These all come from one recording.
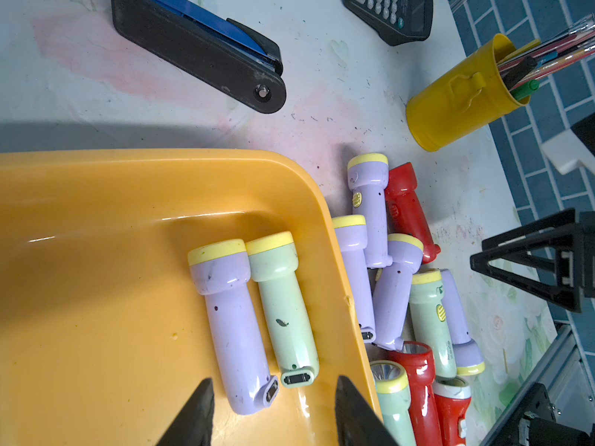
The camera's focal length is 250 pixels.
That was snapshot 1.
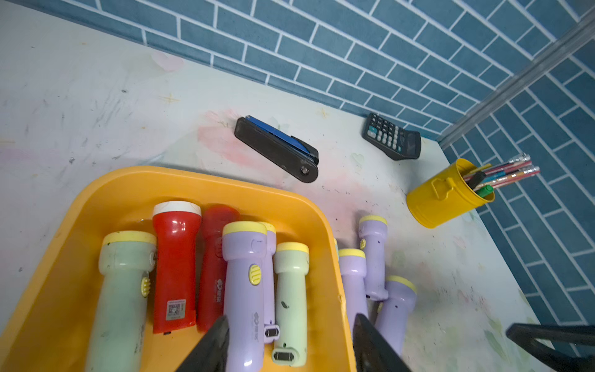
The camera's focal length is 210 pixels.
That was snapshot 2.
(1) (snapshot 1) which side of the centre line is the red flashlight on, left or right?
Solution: right
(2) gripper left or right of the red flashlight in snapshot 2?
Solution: right
